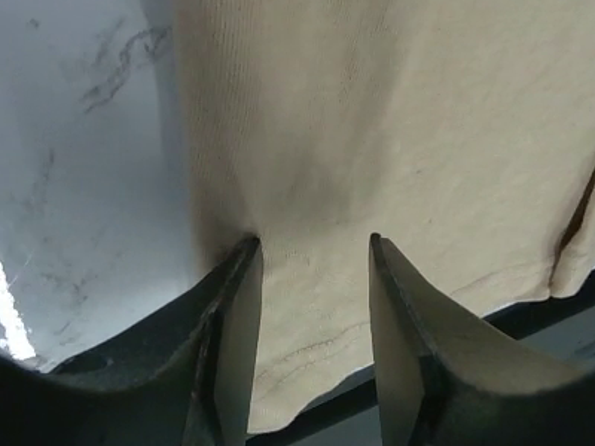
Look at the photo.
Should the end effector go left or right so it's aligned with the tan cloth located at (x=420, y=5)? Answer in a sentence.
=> To center on the tan cloth located at (x=420, y=5), the arm must translate right.
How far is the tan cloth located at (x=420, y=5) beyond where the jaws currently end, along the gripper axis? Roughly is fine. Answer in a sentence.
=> Only counting the approach direction, the tan cloth located at (x=420, y=5) is forward of the fingertip plane by 32 millimeters.
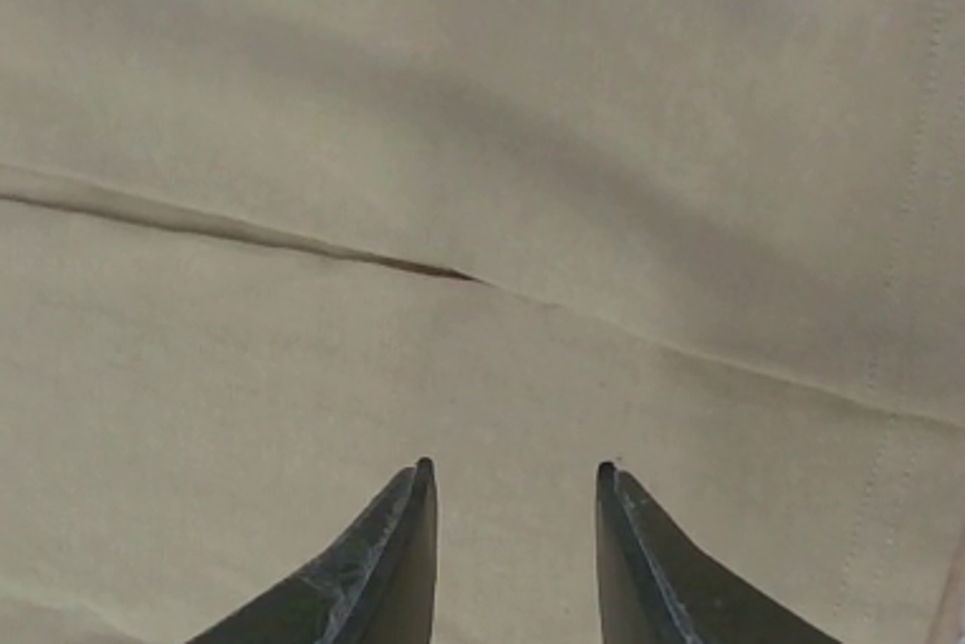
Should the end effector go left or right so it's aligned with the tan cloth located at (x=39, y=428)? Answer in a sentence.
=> To center on the tan cloth, the arm must translate left.
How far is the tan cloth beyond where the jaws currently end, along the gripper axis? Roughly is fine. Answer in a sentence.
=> Only counting the approach direction, the tan cloth is forward of the fingertip plane by 74 millimeters.
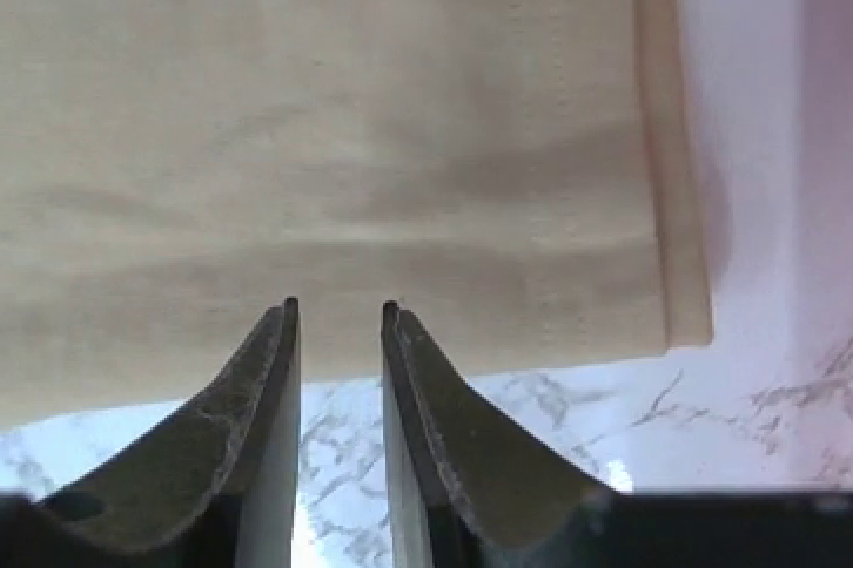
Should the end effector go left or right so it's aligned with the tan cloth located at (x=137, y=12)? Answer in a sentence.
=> To center on the tan cloth located at (x=137, y=12), the arm must translate left.
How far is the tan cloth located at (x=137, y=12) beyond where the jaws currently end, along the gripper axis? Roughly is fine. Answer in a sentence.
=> Only counting the approach direction, the tan cloth located at (x=137, y=12) is forward of the fingertip plane by 64 millimeters.
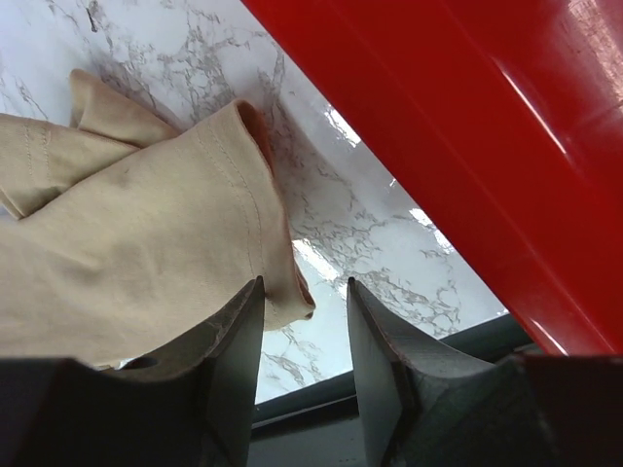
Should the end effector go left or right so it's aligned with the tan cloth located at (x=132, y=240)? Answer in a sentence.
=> To center on the tan cloth, the arm must translate left.
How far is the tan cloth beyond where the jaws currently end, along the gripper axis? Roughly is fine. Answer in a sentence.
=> Only counting the approach direction, the tan cloth is forward of the fingertip plane by 44 millimeters.
